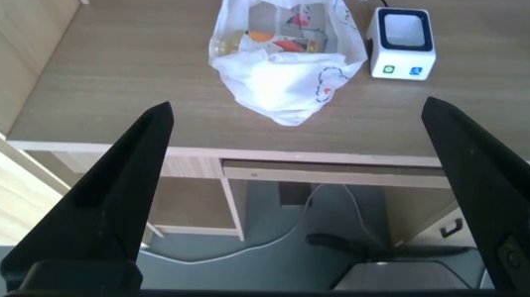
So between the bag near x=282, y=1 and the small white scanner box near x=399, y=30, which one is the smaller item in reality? the small white scanner box
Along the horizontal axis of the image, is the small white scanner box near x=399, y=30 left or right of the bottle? right
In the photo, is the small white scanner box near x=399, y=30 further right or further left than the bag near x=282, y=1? right
